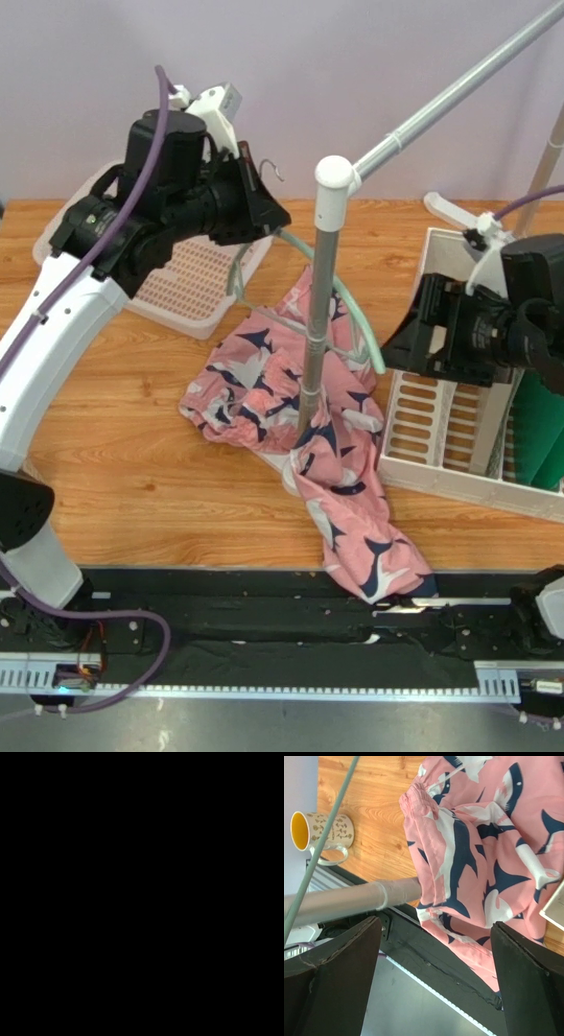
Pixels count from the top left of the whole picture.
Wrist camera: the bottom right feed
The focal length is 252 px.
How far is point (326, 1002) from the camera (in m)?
0.080
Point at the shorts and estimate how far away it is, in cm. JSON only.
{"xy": [481, 843], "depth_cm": 32.3}
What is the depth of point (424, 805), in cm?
24.6
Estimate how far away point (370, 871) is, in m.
0.623
